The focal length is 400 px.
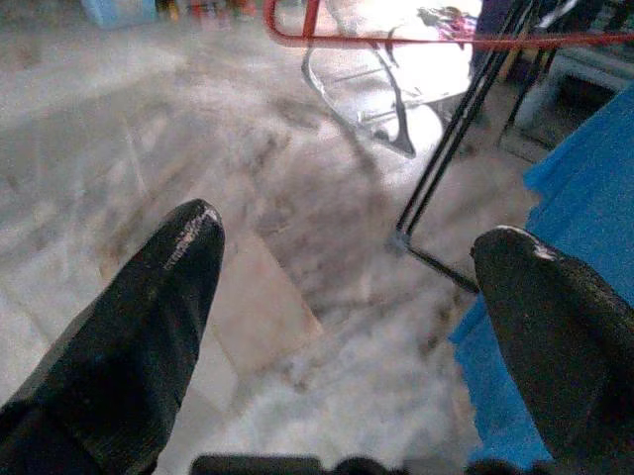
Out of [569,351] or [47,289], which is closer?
[569,351]

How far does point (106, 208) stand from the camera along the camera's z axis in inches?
41.92

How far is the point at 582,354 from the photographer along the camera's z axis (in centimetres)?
6.5

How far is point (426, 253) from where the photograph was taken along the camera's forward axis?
3.348 feet

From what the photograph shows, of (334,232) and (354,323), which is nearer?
(354,323)

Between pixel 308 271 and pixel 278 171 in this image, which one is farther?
pixel 278 171

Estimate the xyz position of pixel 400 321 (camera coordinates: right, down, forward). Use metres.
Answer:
(0.195, 0.204, 0.936)

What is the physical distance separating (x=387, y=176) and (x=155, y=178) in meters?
0.703

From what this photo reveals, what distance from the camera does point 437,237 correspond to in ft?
3.674

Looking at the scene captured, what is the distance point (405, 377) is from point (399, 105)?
2.605ft

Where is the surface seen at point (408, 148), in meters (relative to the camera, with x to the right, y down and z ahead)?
(0.285, -0.266, 1.253)

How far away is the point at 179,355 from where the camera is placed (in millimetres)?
73

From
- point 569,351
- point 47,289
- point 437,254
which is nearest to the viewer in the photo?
point 569,351

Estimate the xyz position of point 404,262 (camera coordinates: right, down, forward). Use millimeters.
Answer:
(228, 75, 1048)

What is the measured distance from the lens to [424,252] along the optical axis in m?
1.021

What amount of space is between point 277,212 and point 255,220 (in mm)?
70

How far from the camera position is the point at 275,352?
33.81 inches

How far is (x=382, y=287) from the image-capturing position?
3.249 feet

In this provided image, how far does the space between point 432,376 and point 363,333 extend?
0.560ft

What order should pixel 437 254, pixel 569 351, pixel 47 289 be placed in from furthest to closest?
pixel 437 254 > pixel 47 289 > pixel 569 351

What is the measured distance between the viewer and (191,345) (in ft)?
0.262

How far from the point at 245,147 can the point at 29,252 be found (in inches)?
25.68

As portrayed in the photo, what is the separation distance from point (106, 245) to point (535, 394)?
42.10 inches
